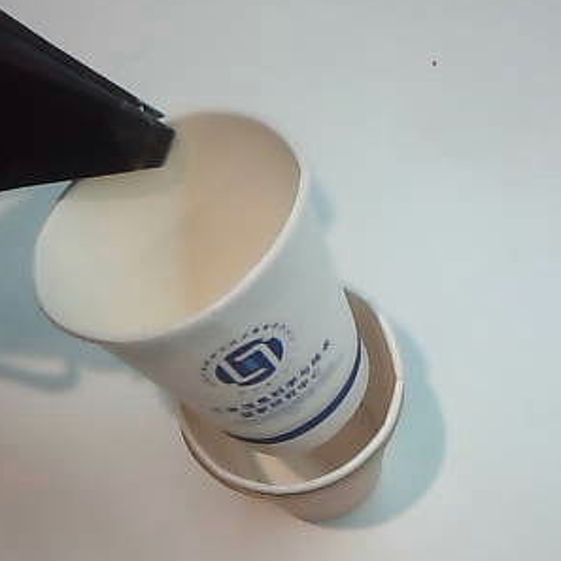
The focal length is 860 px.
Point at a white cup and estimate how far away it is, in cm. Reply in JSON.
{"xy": [189, 263], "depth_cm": 25.2}
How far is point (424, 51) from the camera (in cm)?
44.0
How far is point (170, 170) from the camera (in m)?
0.240
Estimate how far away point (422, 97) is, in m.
0.430
